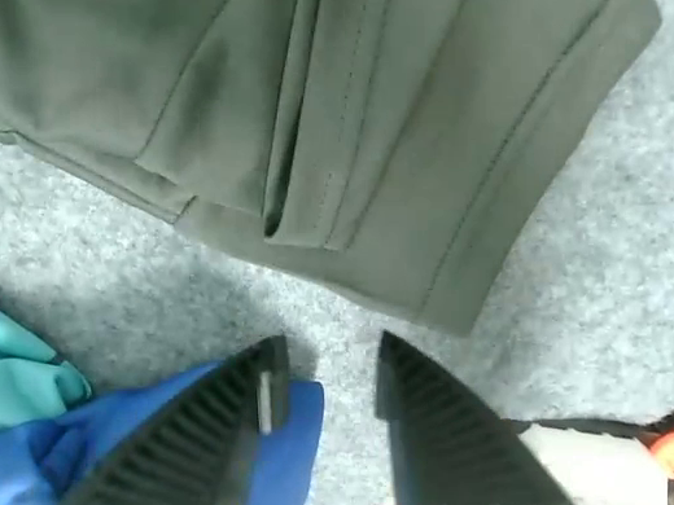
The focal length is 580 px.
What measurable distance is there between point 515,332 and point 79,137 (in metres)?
0.160

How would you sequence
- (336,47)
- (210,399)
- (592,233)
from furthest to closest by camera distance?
(592,233) > (336,47) > (210,399)

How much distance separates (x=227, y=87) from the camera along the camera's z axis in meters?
0.167

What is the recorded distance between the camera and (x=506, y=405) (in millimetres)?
231

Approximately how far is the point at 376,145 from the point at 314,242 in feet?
0.123

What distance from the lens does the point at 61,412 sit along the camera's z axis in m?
0.189

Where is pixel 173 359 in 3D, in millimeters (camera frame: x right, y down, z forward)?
(-58, 38, 207)

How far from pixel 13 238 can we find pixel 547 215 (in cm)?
17.1

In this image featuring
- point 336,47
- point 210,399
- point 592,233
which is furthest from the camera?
point 592,233

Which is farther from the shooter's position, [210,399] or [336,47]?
[336,47]

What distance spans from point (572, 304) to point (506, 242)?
1.49 inches

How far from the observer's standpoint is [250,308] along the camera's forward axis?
20.1 cm

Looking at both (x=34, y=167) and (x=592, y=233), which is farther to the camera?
(x=592, y=233)

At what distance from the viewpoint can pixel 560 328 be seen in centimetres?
21.6

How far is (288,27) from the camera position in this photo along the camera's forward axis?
16.1cm

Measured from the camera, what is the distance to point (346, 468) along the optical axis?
237 mm

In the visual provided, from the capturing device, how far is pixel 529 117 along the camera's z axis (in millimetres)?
179

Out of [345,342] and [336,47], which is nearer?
[336,47]

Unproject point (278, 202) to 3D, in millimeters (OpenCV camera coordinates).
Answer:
(-19, -16, 184)

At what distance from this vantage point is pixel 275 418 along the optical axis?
12.3cm

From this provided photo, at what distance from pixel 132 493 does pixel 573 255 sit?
0.543 ft

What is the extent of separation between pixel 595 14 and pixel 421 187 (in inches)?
2.65

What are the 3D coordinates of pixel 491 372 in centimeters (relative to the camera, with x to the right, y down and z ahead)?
(5.9, 4.5, 22.3)
